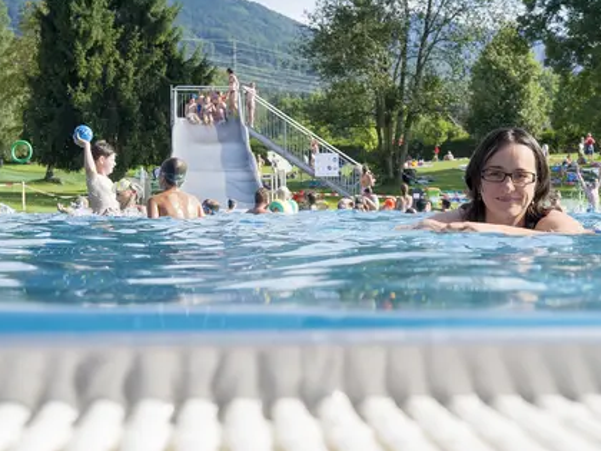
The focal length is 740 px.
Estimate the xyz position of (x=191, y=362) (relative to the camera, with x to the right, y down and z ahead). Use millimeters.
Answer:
(-286, 359, 1943)

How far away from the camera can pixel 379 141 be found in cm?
2966

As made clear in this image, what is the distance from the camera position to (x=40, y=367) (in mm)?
1913

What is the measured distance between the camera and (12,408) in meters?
1.95

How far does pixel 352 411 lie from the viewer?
1.95 meters

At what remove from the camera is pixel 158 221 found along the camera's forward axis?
6447 millimetres

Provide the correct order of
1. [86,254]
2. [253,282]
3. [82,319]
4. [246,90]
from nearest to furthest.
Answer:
[82,319] < [253,282] < [86,254] < [246,90]

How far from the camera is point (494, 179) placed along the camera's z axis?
4.24 metres

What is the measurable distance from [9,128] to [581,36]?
88.6ft

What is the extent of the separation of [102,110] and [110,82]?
1.10 m

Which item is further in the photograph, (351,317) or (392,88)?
(392,88)

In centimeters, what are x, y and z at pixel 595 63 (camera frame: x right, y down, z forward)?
(1034, -566, 2572)

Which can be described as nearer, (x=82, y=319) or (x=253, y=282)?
(x=82, y=319)

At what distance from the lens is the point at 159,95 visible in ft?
89.4

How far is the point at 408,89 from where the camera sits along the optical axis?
97.2 ft

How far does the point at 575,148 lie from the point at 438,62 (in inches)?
960

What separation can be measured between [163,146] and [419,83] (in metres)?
10.5

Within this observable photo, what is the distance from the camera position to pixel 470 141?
53297 millimetres

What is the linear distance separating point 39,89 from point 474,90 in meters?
17.1

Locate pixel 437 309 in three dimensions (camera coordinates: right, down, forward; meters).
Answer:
(0.39, 0.24, 2.09)

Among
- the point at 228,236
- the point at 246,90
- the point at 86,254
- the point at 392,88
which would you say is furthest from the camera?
the point at 392,88

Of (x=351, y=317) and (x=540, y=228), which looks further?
(x=540, y=228)

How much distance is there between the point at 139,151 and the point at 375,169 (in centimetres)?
953
